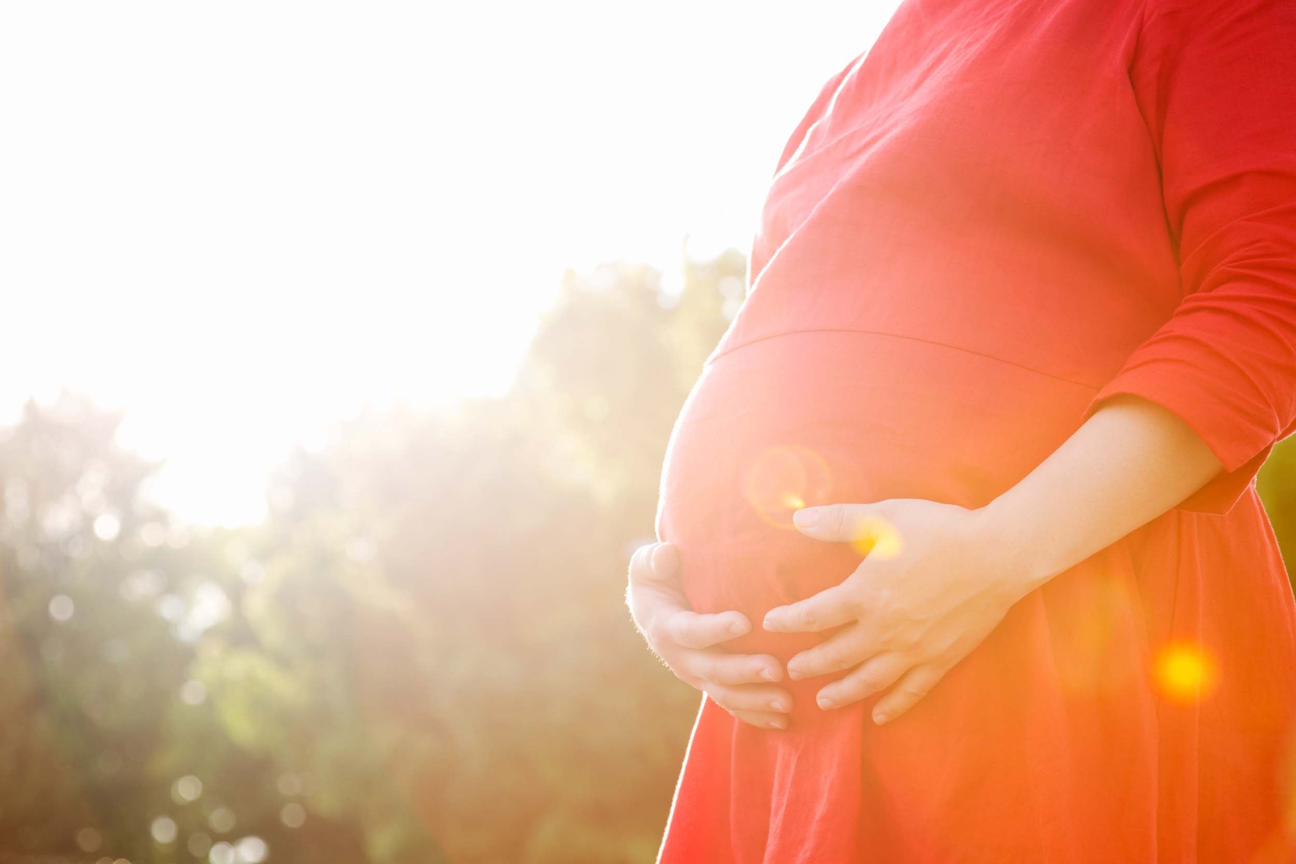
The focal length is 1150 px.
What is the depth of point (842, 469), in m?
0.958
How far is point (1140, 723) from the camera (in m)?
0.857
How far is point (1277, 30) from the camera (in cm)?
88.4
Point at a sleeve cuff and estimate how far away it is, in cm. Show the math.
Location: (1206, 427)
Edge pixels: (1126, 368), (1252, 483)
Apparent size = √((1252 - 1126)² + (483 - 368)²) = 171 px
Physical size ≈ 12.0 cm
Depth = focal length · physical size / apparent size = 1150 · 12.0 / 171 = 80.7 cm
